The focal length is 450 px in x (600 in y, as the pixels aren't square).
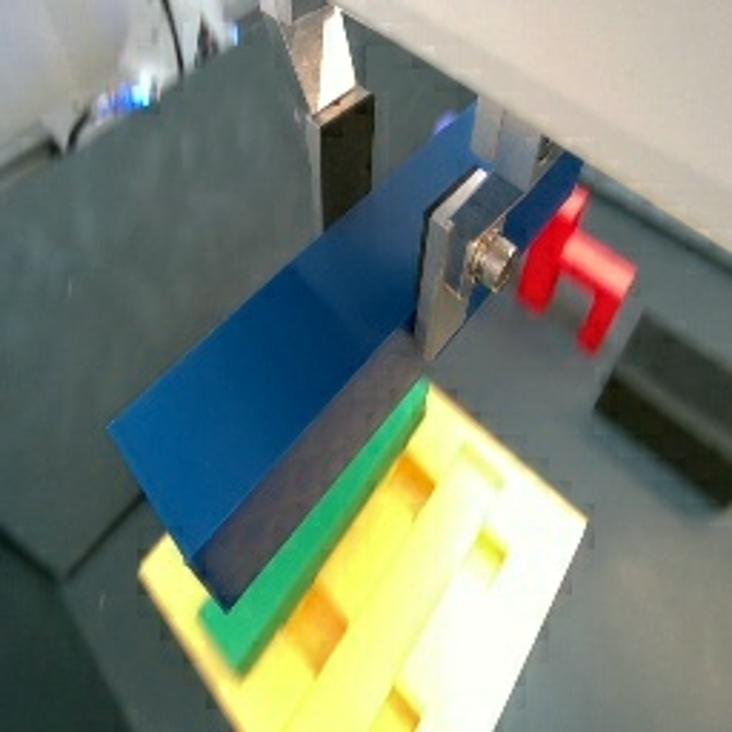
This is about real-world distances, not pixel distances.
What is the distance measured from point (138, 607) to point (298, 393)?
31.3cm

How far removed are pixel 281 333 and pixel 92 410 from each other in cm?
31.0

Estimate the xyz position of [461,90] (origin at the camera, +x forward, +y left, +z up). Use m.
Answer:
(0.609, -0.143, 0.287)

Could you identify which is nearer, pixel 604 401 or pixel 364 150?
pixel 364 150

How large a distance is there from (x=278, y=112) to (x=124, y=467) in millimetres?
294

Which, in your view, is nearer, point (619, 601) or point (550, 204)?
point (550, 204)

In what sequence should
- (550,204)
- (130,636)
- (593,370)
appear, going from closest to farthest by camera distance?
(550,204) → (130,636) → (593,370)

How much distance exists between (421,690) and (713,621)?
0.243 meters

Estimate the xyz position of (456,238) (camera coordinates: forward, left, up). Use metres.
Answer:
(0.116, -0.025, 0.025)

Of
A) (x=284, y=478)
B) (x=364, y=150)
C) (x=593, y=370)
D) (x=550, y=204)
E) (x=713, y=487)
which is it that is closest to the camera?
(x=284, y=478)

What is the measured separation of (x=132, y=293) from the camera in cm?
38.6

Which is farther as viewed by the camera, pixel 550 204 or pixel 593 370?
pixel 593 370

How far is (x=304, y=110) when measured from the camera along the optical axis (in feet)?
0.449

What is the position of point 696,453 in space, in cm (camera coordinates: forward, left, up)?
(37.4, -28.6, -5.3)

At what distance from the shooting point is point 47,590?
0.351 meters

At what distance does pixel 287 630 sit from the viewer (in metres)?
0.316

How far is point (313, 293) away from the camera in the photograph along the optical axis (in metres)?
0.144

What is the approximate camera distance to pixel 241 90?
42.8cm

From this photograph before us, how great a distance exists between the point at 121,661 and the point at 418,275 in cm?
34.3

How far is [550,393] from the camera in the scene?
439 mm

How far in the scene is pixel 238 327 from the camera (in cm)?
13.6

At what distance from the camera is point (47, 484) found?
35.5 cm
